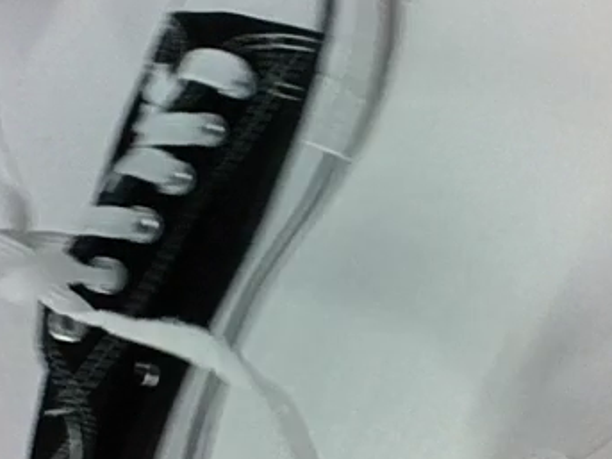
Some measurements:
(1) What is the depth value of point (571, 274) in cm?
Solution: It's 15.7 centimetres away.
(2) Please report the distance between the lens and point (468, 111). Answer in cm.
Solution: It's 18.3 centimetres away.
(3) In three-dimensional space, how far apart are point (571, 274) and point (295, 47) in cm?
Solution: It's about 10.2 centimetres.
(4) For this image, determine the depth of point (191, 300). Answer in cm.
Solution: 17.6 centimetres from the camera.
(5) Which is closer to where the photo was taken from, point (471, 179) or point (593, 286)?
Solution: Point (593, 286) is nearer.
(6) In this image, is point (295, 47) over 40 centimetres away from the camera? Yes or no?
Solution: No
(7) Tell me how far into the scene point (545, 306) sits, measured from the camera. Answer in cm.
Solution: Depth: 15.9 centimetres.
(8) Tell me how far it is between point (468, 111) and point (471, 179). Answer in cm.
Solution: About 2.2 centimetres.
